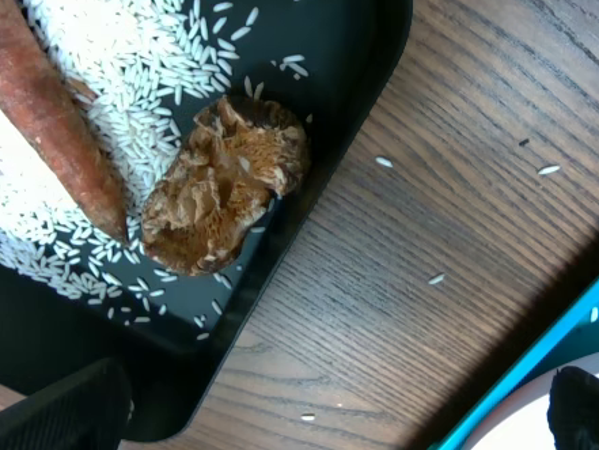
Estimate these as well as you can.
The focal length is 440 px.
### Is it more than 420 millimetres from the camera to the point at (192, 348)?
no

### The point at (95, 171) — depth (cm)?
Maybe 16.0 centimetres.

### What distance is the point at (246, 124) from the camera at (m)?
Its depth is about 0.135 metres.

